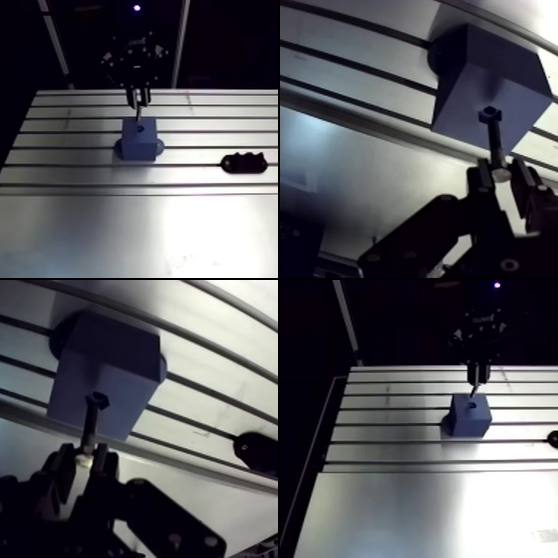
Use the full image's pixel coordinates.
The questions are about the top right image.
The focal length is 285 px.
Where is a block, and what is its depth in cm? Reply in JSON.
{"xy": [489, 84], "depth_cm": 20.1}
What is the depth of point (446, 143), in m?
0.353
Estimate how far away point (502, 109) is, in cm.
21.7
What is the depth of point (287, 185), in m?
0.441
